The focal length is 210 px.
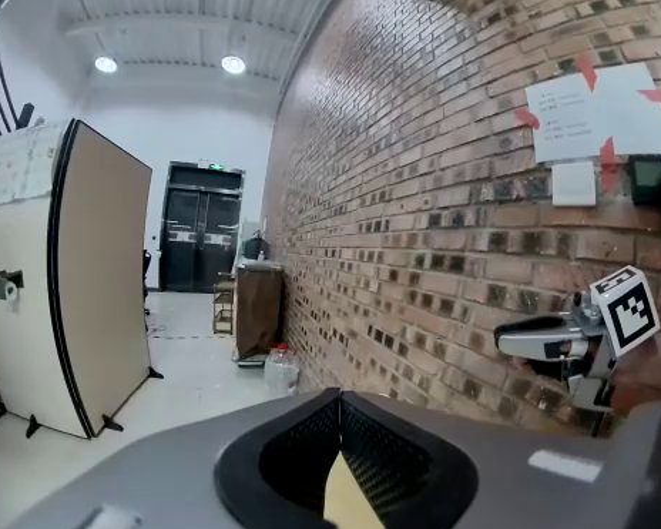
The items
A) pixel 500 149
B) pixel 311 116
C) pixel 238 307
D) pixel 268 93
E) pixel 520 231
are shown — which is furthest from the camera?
pixel 268 93

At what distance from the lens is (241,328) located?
1.823 meters

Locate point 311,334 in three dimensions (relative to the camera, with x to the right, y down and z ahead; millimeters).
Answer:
(-135, 483, 1432)

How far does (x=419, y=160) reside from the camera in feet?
2.189

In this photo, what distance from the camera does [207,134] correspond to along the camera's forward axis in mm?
4484

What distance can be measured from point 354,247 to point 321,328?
576 millimetres

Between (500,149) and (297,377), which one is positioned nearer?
(500,149)

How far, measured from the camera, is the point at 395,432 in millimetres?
63

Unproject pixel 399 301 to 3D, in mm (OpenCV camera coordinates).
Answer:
(235, 124, 701)

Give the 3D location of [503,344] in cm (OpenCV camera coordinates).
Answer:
(21.5, 9.4, 21.0)

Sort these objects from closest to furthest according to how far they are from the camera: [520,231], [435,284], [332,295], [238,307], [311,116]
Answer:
[520,231]
[435,284]
[332,295]
[238,307]
[311,116]

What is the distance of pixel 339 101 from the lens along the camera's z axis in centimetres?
134.8

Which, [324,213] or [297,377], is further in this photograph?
[297,377]

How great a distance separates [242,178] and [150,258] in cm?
299.0

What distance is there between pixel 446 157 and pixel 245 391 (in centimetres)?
205.8

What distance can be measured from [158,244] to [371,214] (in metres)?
5.363

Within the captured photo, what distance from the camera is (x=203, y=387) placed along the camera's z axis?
154.6 cm

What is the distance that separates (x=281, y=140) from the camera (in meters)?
3.619

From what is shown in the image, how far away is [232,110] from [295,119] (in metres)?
3.331

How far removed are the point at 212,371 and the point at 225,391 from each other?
38.1cm

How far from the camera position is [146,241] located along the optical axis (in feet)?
13.528

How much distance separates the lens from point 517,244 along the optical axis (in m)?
0.375

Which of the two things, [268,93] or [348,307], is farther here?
[268,93]
